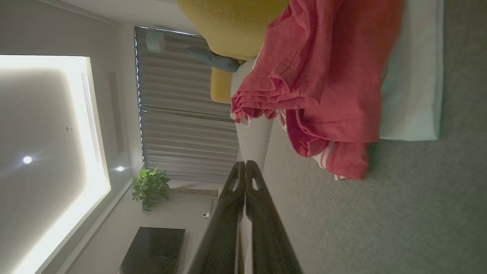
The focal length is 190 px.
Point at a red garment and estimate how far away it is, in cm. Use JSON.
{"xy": [313, 78], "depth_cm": 13.3}
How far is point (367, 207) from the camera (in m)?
0.148
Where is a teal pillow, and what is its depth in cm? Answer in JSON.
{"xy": [223, 63], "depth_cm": 172.2}
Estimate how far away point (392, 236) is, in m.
0.129
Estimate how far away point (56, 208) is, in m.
2.302
